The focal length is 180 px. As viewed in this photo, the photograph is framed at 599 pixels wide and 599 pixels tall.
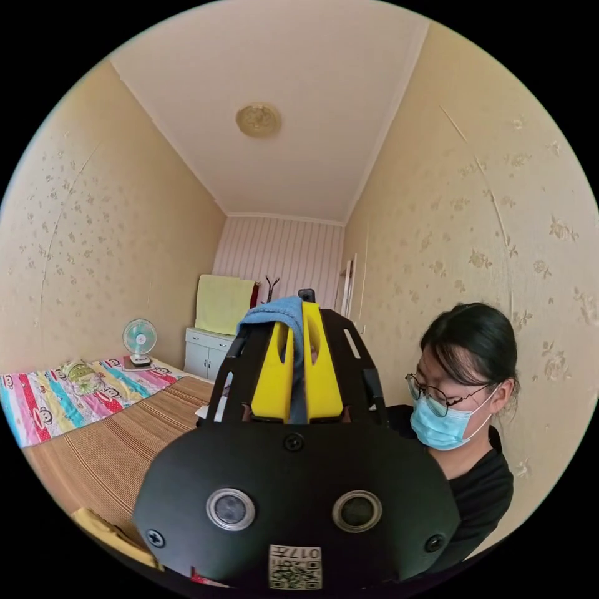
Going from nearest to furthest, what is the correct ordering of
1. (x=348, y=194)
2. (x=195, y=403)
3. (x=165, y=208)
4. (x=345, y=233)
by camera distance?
(x=195, y=403) < (x=165, y=208) < (x=348, y=194) < (x=345, y=233)

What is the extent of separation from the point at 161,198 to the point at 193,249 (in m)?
1.28

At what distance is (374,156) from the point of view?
1.78 meters

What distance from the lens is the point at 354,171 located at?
7.333 feet

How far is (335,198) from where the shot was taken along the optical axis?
305.1 centimetres

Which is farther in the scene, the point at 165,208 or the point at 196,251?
the point at 196,251

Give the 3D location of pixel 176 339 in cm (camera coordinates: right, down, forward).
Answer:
(-250.2, 66.2, 290.1)

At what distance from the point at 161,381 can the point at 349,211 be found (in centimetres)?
433.5

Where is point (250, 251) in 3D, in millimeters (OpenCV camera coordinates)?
(-1241, -1274, 3894)

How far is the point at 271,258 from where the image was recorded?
12.741 ft

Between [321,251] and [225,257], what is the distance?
7.513 ft

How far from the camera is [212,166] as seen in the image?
2.27 metres

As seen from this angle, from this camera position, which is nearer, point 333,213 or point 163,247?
point 163,247

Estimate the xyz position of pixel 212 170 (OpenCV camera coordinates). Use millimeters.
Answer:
(-1655, -2470, 2358)

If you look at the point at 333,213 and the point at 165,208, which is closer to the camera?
the point at 165,208

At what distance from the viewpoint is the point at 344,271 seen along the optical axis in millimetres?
3600

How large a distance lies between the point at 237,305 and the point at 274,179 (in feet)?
8.29

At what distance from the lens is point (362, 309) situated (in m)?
2.05

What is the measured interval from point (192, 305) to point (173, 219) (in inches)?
70.51

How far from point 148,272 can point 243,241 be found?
7.727 ft

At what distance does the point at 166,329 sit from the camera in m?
2.57

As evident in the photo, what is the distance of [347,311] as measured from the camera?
2.77 m

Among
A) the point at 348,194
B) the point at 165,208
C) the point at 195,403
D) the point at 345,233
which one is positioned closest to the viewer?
the point at 195,403
